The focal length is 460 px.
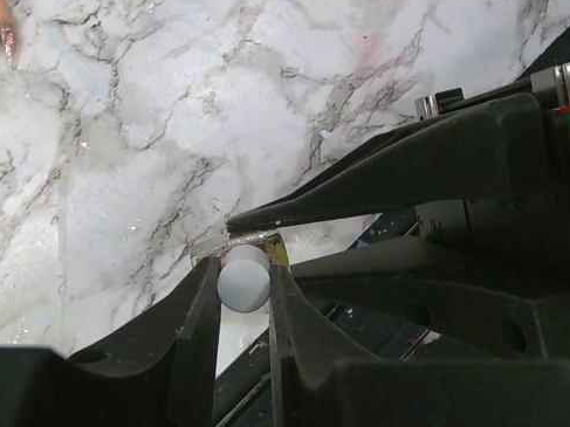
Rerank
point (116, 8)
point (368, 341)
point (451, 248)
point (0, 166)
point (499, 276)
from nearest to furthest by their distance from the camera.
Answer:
point (499, 276) → point (451, 248) → point (0, 166) → point (116, 8) → point (368, 341)

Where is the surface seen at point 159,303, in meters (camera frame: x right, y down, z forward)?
(-0.029, 0.020, 0.103)

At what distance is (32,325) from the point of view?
0.28 m

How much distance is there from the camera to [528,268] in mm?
123

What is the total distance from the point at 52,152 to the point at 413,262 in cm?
23.8

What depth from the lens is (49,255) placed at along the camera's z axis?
28.2 cm

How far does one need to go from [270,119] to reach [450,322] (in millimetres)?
224

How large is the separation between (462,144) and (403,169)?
2.3cm

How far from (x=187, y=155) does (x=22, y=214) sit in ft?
0.36

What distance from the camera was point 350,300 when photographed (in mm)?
156

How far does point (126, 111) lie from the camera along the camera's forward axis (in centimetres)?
29.7

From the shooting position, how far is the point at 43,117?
11.14 inches

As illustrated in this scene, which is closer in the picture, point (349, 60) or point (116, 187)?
point (116, 187)

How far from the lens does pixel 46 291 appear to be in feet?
0.92

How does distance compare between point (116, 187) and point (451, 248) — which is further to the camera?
point (116, 187)

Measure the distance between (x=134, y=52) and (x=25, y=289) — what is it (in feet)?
0.55

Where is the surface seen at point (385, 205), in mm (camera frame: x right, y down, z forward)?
(30, -2, 138)

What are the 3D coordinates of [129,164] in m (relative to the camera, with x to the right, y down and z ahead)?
(-0.103, -0.032, 0.297)

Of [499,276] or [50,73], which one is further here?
[50,73]

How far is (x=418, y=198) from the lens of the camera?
5.04 inches

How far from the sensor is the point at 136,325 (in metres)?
0.09

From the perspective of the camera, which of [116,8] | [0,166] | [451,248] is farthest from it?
[116,8]

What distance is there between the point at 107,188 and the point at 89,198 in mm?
13
